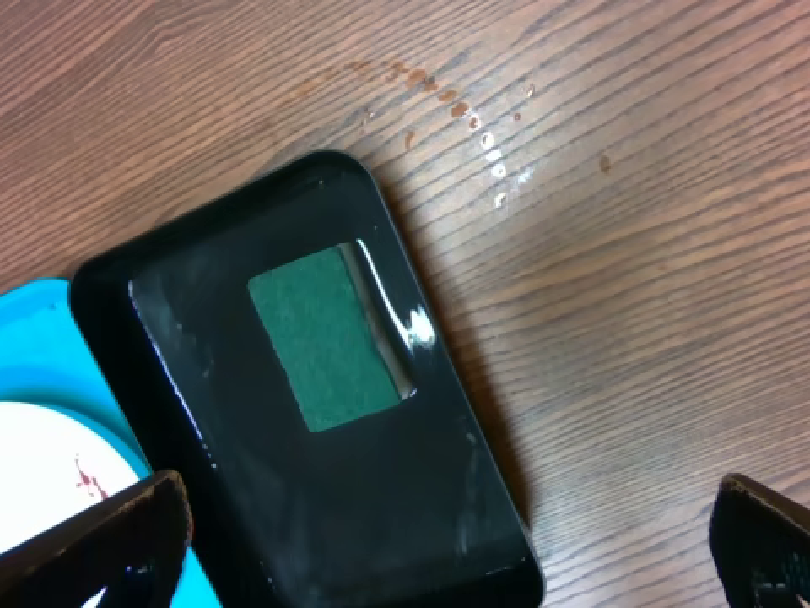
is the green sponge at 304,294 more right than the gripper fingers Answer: No
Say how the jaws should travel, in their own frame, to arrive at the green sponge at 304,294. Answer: 7.6 cm left, 4.4 cm down, 18.8 cm forward
